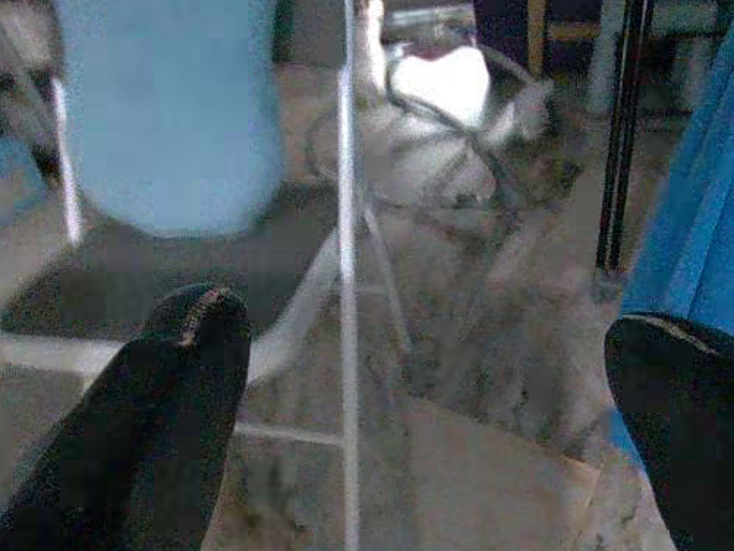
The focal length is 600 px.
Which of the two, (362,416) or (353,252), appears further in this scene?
(362,416)

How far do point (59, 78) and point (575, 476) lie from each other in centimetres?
87.4

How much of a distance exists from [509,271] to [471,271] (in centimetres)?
7.9

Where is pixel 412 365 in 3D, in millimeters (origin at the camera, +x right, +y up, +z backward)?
(83, -162, -1064)

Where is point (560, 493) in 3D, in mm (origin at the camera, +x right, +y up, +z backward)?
(280, -314, -838)

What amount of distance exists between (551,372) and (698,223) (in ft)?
1.800

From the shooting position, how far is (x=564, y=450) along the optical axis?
88.8cm

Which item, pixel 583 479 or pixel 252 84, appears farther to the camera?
pixel 583 479

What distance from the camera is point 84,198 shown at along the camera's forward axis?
83.6cm

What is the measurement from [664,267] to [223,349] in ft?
1.785

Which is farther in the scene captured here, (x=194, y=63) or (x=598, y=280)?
(x=598, y=280)

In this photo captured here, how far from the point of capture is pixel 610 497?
2.698 feet

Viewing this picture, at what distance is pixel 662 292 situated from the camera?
1.781 ft

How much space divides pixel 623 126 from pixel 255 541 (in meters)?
0.894

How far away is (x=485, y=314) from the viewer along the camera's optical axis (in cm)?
114.1

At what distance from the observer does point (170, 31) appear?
2.180 feet

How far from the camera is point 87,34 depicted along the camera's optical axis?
27.58 inches

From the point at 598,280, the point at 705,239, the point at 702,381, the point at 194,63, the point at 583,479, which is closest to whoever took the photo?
the point at 702,381

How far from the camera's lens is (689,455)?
76 millimetres

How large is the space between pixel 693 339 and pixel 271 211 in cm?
73.6

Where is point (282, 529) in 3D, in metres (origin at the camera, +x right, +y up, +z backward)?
(-0.122, -0.367, -0.854)

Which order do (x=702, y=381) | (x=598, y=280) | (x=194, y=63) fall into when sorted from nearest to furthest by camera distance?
(x=702, y=381)
(x=194, y=63)
(x=598, y=280)

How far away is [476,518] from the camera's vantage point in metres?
0.827
